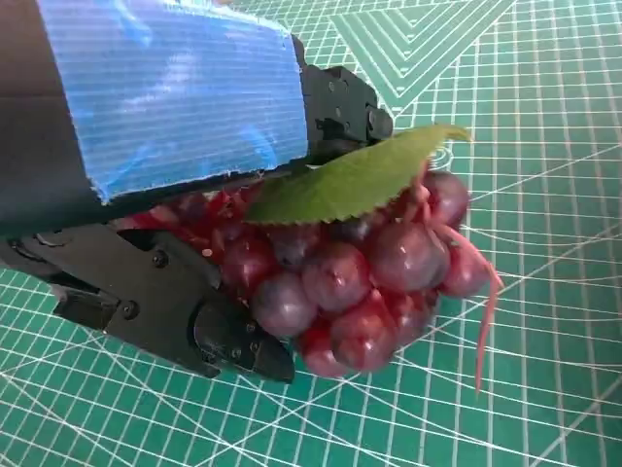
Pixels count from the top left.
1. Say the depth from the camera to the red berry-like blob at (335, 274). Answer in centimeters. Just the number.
10.0
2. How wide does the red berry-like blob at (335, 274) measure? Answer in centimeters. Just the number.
1.8
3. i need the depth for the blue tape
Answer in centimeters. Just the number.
5.8
